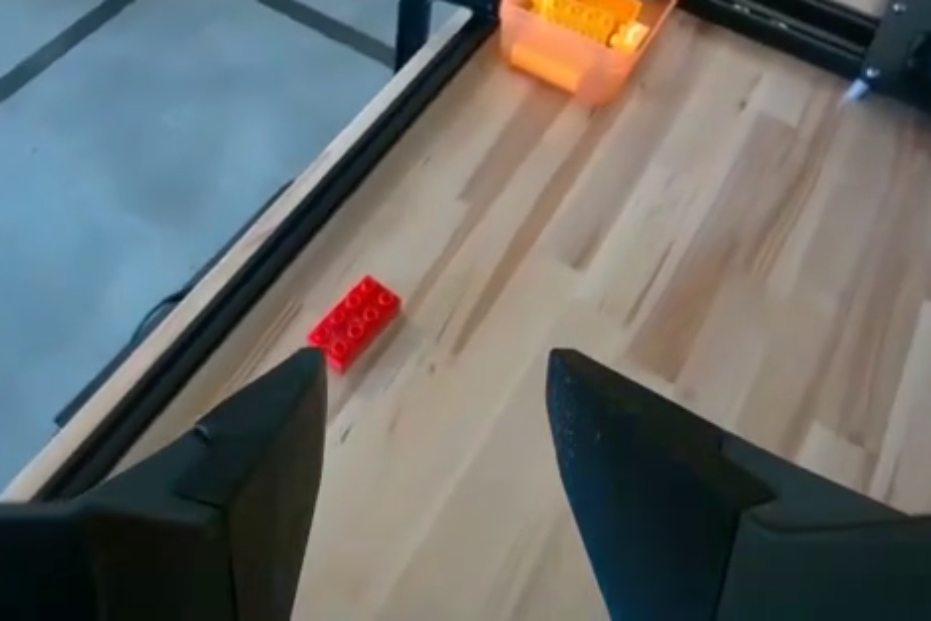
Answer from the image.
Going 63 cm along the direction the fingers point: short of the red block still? nope
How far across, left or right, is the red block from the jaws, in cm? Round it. left: 3 cm
